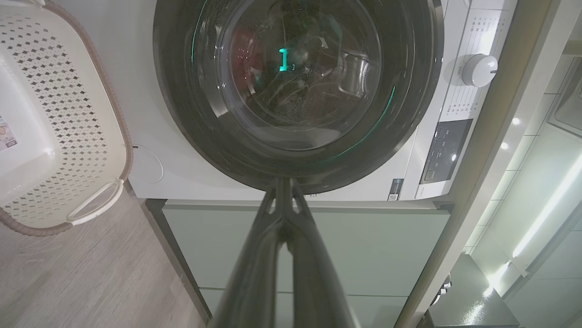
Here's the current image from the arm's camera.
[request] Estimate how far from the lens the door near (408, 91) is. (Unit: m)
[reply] 0.389 metres
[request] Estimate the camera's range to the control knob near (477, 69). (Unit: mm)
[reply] 379 millimetres
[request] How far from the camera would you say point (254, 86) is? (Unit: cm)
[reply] 45.2 centimetres
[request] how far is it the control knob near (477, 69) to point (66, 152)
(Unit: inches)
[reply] 30.7 inches
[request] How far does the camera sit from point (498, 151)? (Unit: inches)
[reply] 17.2 inches
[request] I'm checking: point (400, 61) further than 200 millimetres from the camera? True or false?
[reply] True
